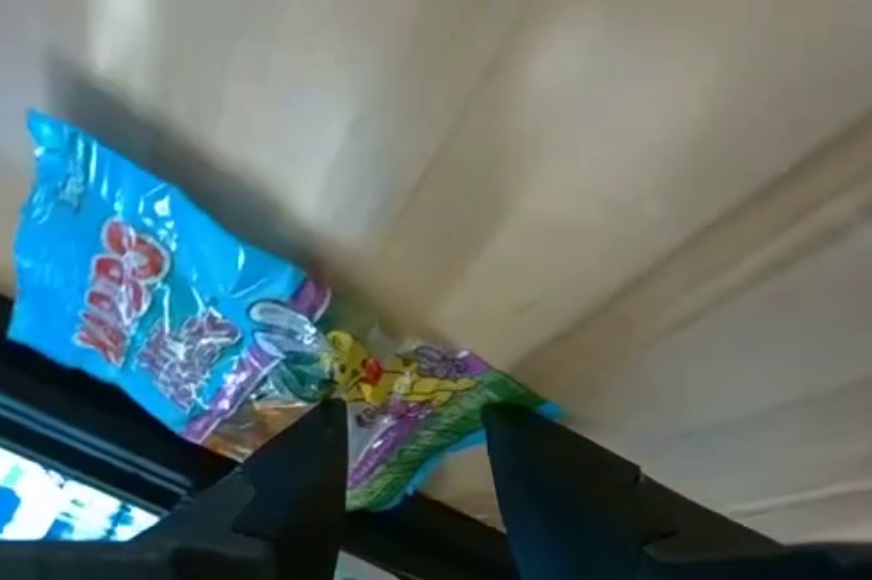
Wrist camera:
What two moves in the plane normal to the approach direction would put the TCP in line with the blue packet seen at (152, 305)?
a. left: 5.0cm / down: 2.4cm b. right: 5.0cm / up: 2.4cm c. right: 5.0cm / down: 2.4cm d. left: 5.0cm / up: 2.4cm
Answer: d. left: 5.0cm / up: 2.4cm
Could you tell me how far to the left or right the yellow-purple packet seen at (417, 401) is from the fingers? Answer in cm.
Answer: Left: 0.3cm.
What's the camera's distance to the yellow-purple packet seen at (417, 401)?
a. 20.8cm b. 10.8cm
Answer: b. 10.8cm
